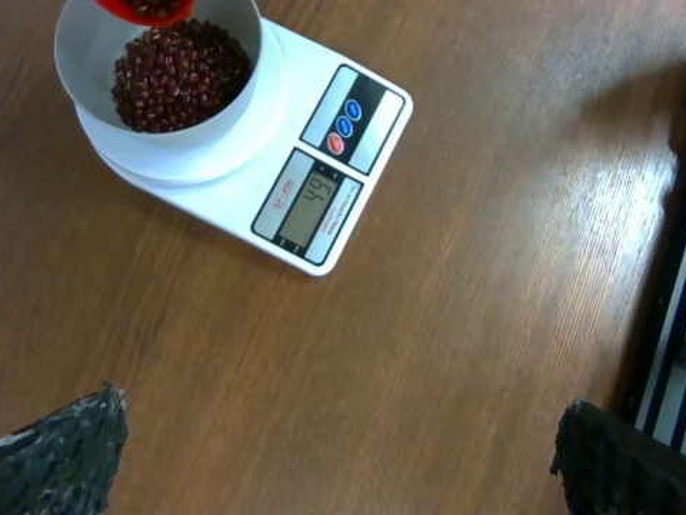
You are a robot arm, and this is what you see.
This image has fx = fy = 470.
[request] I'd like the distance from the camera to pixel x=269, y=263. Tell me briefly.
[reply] 335mm, roughly.
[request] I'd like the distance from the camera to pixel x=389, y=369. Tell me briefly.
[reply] 324mm, roughly.
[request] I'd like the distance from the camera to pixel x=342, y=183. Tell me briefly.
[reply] 329mm, roughly.
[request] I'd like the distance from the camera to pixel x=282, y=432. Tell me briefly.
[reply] 315mm, roughly.
